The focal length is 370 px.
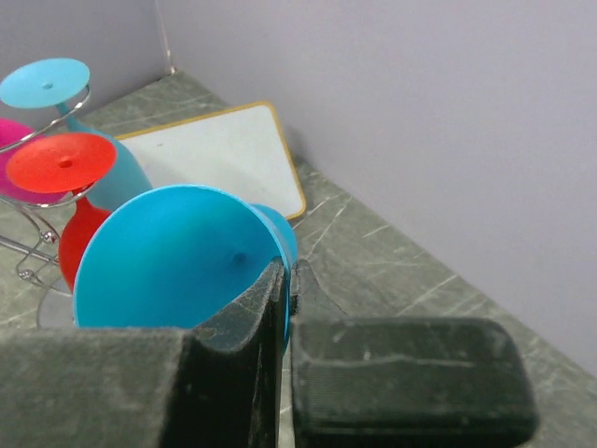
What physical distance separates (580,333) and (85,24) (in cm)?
101.2

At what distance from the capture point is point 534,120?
1.351 ft

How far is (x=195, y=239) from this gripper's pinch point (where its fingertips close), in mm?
57

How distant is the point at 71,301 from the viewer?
530mm

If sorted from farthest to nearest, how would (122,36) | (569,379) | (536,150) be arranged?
1. (122,36)
2. (569,379)
3. (536,150)

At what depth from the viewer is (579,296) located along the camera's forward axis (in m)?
0.51

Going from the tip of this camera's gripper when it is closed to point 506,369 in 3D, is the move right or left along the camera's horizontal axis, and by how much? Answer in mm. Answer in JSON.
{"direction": "right", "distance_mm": 21}

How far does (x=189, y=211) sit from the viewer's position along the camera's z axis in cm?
16.3

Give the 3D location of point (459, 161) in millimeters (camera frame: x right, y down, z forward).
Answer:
(217, -84, 515)

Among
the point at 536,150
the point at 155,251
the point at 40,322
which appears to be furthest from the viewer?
the point at 40,322

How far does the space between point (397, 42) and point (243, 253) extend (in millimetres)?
404

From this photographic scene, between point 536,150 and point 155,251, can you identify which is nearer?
point 155,251

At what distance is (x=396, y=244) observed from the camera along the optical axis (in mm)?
679

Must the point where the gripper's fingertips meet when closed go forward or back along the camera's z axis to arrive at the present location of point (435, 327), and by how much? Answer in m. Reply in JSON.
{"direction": "back", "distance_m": 0.114}

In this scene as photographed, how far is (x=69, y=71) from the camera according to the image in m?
0.34

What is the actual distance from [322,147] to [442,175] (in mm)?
243

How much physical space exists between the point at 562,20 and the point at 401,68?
187 mm

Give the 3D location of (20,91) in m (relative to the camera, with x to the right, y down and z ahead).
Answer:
(-0.252, -0.115, 0.322)

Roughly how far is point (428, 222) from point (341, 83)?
27.4cm

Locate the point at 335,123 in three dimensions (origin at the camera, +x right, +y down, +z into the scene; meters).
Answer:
(0.052, -0.171, 0.642)

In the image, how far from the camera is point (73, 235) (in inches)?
12.60

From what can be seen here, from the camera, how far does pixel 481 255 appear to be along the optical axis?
59.2cm

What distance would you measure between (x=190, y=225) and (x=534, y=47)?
394 mm

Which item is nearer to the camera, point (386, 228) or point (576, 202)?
point (576, 202)

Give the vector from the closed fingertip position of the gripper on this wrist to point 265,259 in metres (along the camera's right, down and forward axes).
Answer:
(-0.018, 0.003, 0.042)

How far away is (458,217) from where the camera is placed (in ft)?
1.90

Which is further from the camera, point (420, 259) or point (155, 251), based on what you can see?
point (420, 259)
